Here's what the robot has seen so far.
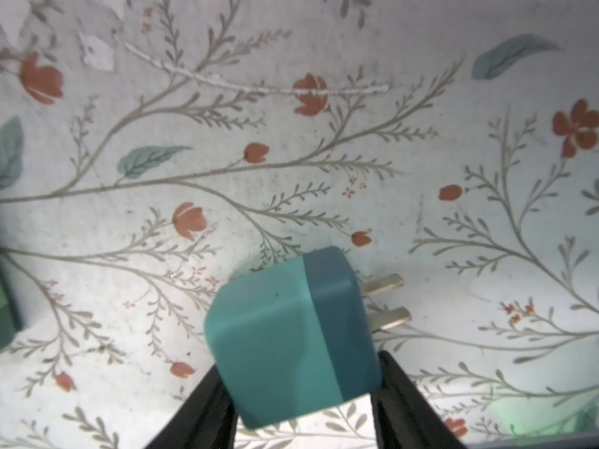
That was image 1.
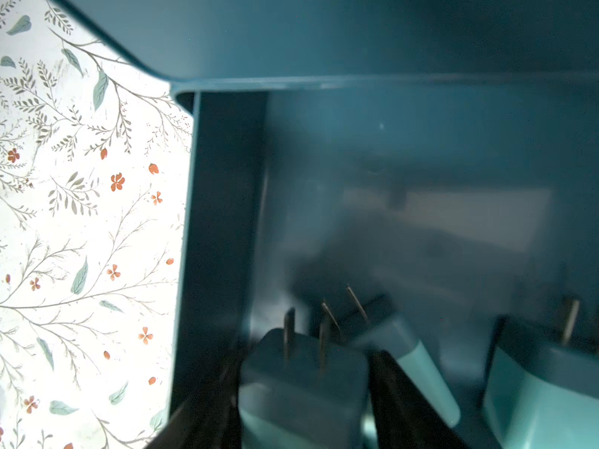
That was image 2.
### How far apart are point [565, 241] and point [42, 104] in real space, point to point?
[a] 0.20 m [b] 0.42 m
b

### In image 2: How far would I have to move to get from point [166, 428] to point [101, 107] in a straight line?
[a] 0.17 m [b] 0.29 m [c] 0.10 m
b

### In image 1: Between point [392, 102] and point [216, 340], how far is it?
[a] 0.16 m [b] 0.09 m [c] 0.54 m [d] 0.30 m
b

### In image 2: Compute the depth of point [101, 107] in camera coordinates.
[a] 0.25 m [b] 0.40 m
a

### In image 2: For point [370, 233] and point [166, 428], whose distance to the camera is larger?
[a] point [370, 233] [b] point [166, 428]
a

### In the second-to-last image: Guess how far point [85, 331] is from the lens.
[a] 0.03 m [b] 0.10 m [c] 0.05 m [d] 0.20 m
b

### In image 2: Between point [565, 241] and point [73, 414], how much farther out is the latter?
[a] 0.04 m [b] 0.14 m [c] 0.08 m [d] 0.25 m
b

